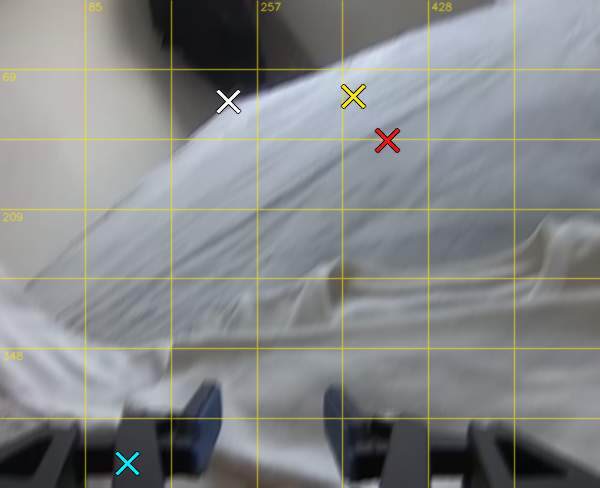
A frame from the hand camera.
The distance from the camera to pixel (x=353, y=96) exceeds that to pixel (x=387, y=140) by 28.9 centimeters.
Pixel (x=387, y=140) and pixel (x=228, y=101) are 196.9 centimeters apart.
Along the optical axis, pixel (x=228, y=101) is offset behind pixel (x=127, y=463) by 220.3 centimeters.
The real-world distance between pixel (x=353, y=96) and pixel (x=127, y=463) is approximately 76.6 centimeters.
